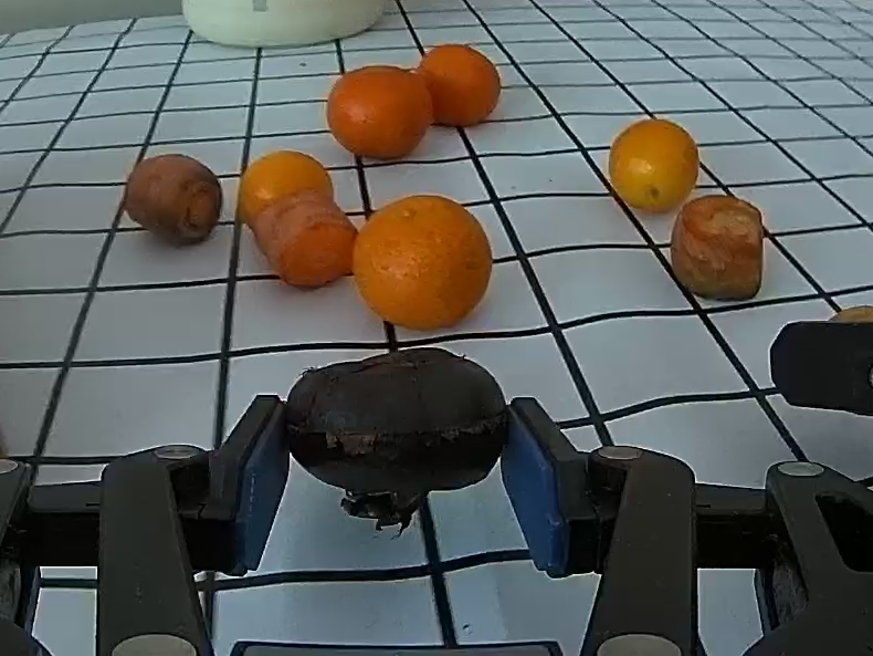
If the robot collected items in top-down order as shown in the photo, which of the orange stub or the dark brown round fruit at [395, 434] would be collected earlier? the orange stub
Lowering the maximum range of a depth filter until one of the orange stub or the dark brown round fruit at [395, 434] is dropped, which goes first? the orange stub
With two side-by-side cameras at this spot, which would have the bigger pixel offset between views: the orange stub or the dark brown round fruit at [395, 434]? the dark brown round fruit
